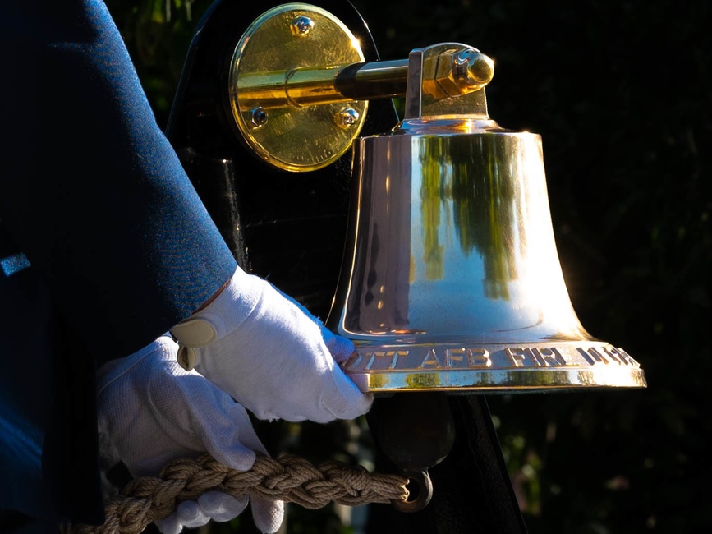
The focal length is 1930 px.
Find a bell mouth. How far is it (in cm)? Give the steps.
Location: (492, 368)
Endpoints: (342, 365), (640, 368)
Span in the image = √((640 - 342)² + (368 - 365)²) = 298 px
Physical span ≈ 22.2 cm
Depth = focal length · physical span / span in the image = 1930 · 22.2 / 298 = 143.8 cm
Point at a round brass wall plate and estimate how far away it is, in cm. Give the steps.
Location: (282, 107)
Endpoints: (288, 5), (298, 171)
Span in the image = √((298 - 288)² + (171 - 5)²) = 166 px
Physical span ≈ 14.5 cm
Depth = focal length · physical span / span in the image = 1930 · 14.5 / 166 = 168.6 cm
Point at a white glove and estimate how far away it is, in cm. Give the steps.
Location: (271, 355)
Endpoints: (197, 312), (366, 411)
Span in the image = √((366 - 197)² + (411 - 312)²) = 196 px
Physical span ≈ 14.4 cm
Depth = focal length · physical span / span in the image = 1930 · 14.4 / 196 = 141.8 cm
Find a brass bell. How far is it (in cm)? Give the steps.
Location: (423, 214)
Endpoints: (275, 10), (551, 388)
Span in the image = √((551 - 275)² + (388 - 10)²) = 468 px
Physical span ≈ 37.4 cm
Depth = focal length · physical span / span in the image = 1930 · 37.4 / 468 = 154.2 cm
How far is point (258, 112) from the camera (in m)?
1.657
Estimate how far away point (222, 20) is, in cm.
166.4
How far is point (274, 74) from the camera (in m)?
1.662
